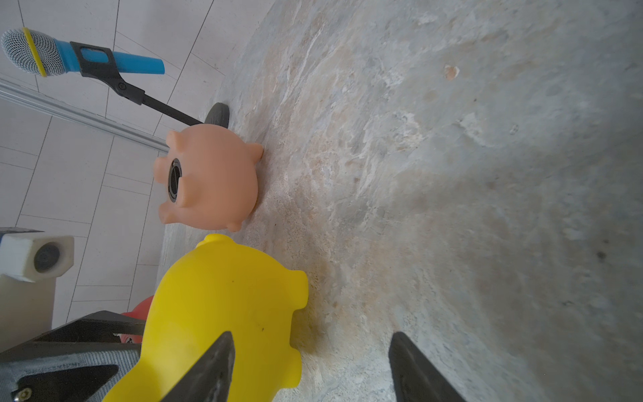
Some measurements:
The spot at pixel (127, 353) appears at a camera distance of 16.7 centimeters.
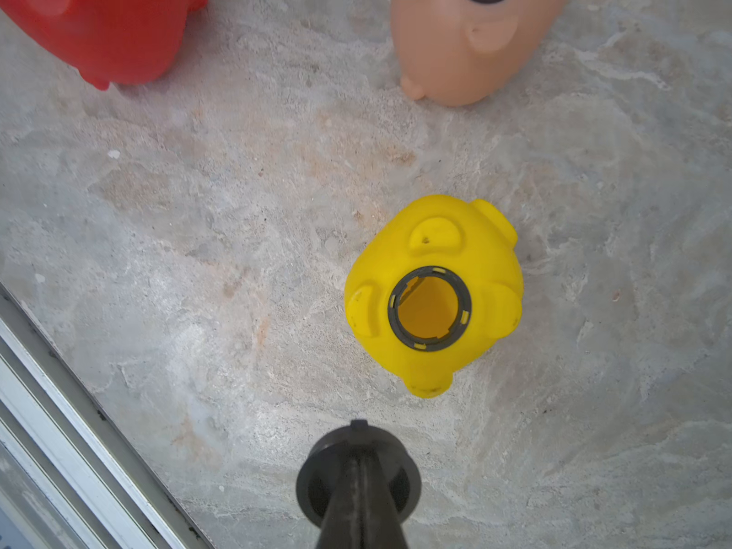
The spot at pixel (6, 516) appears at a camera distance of 23.0 centimeters.
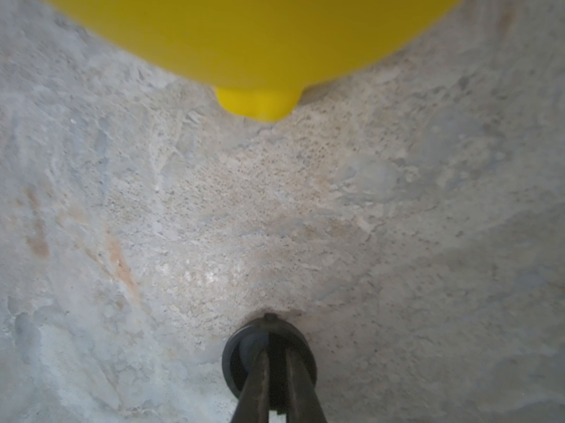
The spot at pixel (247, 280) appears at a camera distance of 9.5 centimeters.
